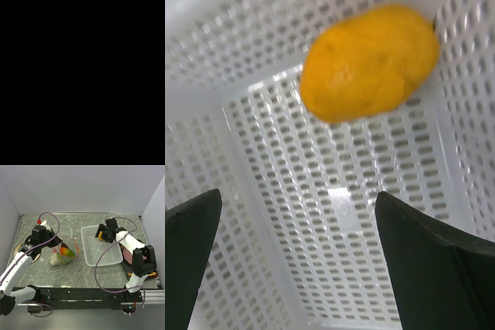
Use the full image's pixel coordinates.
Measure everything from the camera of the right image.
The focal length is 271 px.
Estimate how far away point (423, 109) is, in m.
0.20
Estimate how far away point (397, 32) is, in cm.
14.6
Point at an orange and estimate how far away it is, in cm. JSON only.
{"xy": [369, 62], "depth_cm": 14.9}
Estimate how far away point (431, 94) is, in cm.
19.1
